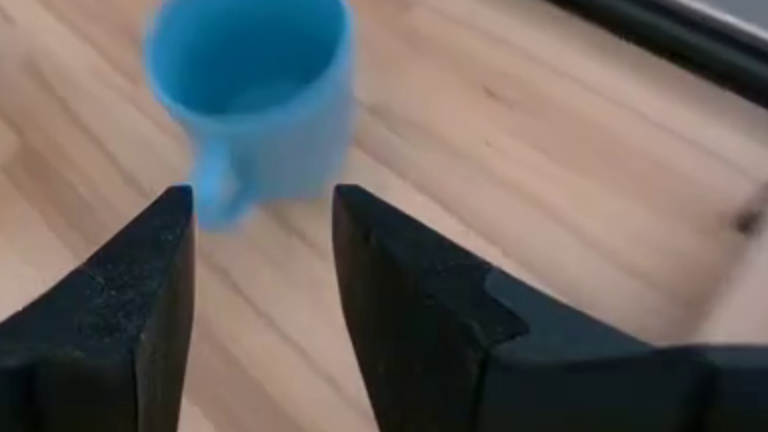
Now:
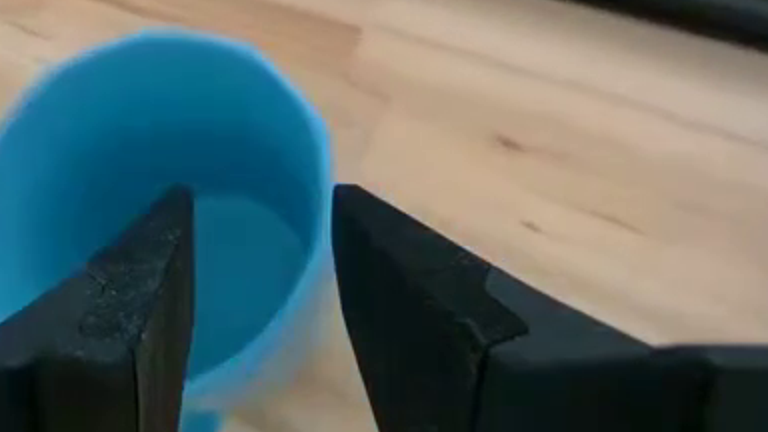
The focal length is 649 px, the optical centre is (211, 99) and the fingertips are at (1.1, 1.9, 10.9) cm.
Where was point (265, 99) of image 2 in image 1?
[331, 15]
